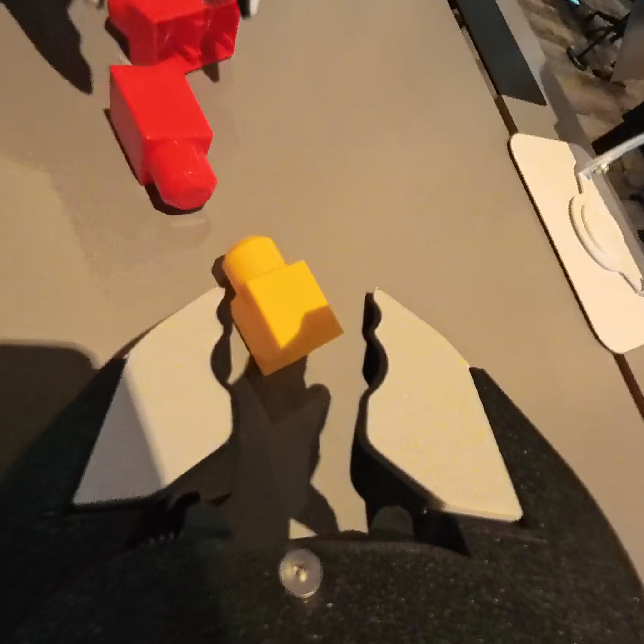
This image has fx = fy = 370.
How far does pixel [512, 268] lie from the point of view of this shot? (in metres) 0.303
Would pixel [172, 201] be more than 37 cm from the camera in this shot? Nope.
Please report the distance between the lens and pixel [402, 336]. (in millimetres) 101
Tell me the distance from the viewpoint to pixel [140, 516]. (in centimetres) 5.9
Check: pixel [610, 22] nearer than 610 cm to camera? Yep.
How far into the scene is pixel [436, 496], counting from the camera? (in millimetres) 64
